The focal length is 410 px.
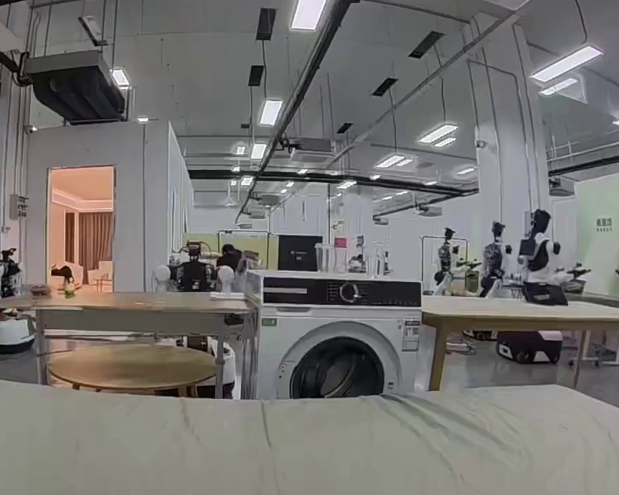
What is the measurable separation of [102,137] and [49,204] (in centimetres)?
139.6

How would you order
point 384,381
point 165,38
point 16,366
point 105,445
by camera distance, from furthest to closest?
point 165,38, point 16,366, point 384,381, point 105,445

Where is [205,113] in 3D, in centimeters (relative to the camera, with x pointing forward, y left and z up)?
(832.7, 205.3, 289.7)

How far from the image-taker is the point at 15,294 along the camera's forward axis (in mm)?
3008

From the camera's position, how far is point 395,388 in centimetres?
142.9

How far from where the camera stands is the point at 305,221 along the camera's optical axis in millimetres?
8253

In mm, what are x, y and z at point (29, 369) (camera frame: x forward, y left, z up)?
(2518, 2128, -925)

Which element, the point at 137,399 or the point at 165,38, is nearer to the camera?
the point at 137,399

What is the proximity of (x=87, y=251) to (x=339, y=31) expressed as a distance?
20.238 feet

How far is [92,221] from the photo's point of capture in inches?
243.70

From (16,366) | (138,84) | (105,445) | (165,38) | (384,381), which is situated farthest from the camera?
(138,84)

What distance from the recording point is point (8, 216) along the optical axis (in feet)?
15.686

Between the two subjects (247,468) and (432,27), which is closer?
(247,468)

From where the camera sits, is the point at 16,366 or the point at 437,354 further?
the point at 16,366

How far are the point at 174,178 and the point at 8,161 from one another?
2739mm

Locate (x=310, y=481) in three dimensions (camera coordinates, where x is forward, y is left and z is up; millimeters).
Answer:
(532, -20, -332)

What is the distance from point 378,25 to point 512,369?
6147mm

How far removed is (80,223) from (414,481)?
6.912 metres

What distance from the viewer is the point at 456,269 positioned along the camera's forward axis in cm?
685.8

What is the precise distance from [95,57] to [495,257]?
226.18 inches

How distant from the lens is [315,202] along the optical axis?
8.351m

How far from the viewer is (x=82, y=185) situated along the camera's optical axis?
606.6 centimetres

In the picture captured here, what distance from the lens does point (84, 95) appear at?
15.474 ft
